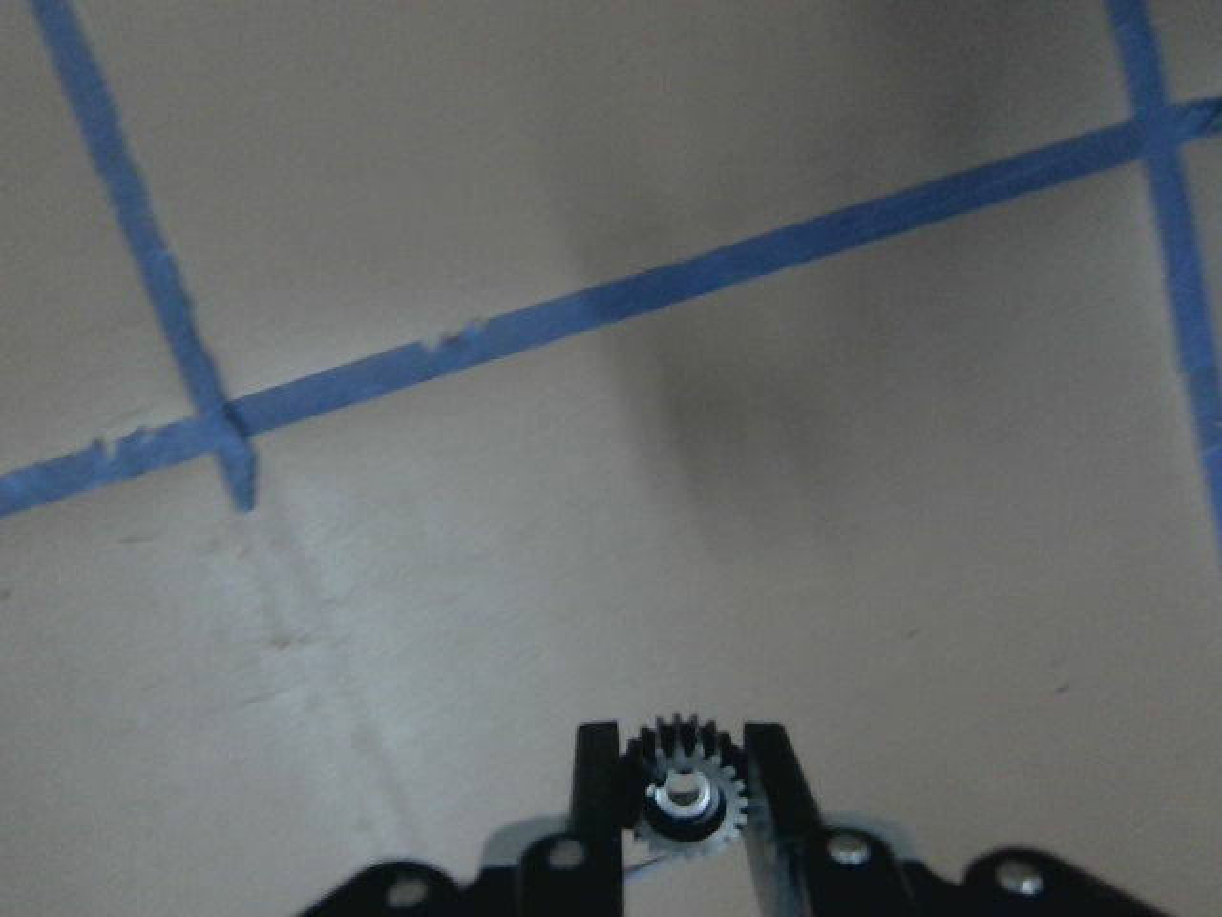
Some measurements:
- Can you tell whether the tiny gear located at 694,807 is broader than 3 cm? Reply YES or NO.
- NO
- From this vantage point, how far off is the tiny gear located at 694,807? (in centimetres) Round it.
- around 14 cm
